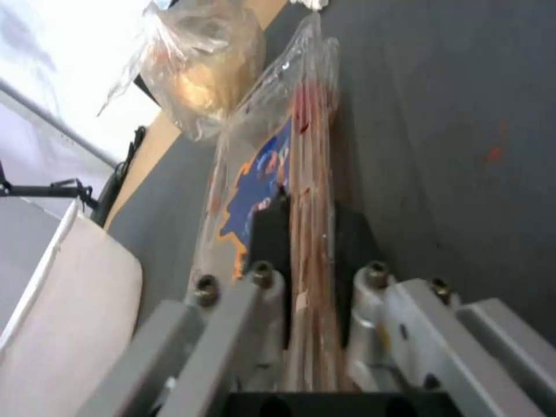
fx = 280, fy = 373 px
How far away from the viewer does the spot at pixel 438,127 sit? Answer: It's roughly 0.143 m from the lens.
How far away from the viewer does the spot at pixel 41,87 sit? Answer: It's roughly 0.781 m from the lens.
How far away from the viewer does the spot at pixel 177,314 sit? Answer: It's roughly 0.075 m from the lens.
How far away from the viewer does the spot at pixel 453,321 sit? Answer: It's roughly 0.068 m from the lens.
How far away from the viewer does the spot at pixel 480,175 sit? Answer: It's roughly 0.118 m from the lens.
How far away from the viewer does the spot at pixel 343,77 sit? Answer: It's roughly 0.214 m from the lens.
